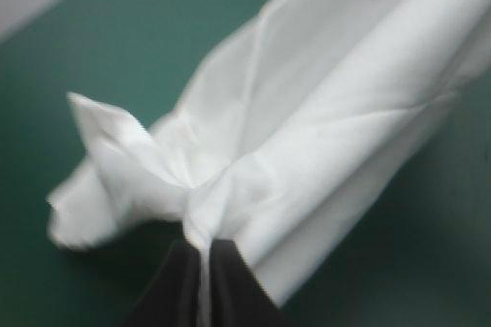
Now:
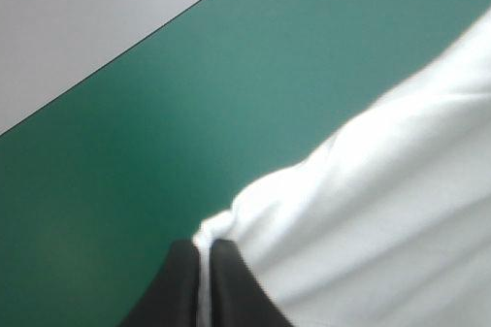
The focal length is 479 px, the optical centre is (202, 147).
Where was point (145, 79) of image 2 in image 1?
[23, 72]
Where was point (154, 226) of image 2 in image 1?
[29, 177]
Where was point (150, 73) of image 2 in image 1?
[28, 67]
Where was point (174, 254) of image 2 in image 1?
on the gripper
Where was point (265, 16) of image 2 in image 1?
[120, 22]
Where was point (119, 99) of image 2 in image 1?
[1, 88]
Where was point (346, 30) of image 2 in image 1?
[179, 28]
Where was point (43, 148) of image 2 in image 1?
out of view
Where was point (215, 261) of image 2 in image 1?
on the gripper
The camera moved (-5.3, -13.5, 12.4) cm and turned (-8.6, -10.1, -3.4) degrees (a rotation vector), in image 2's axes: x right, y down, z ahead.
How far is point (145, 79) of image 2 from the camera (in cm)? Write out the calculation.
Same point in image 1: (23, 72)
Lens distortion: small
Without the rotation = (23, 72) rotated by (8.6, 10.1, 3.4) degrees = (116, -7)
Disparity in y = -7 - 79 = -86 px
Pixels from centre = -7 - 147 = -154 px
Depth = (focal length · move down - pixels from centre · move ahead) / disparity = (479 · (-13.5) - (-154) · 12.4) / (-86) = (-6466.5 - (-1909.6)) / (-86) = -4556.9 / (-86) = 53.0 cm
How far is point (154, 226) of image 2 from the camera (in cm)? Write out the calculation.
Same point in image 1: (29, 177)
Lens distortion: small
Without the rotation = (29, 177) rotated by (8.6, 10.1, 3.4) degrees = (120, 98)
Disparity in y = 98 - 226 = -128 px
Pixels from centre = 98 - 147 = -49 px
Depth = (focal length · move down - pixels from centre · move ahead) / disparity = (479 · (-13.5) - (-49) · 12.4) / (-128) = (-6466.5 - (-607.6)) / (-128) = -5858.9 / (-128) = 45.8 cm
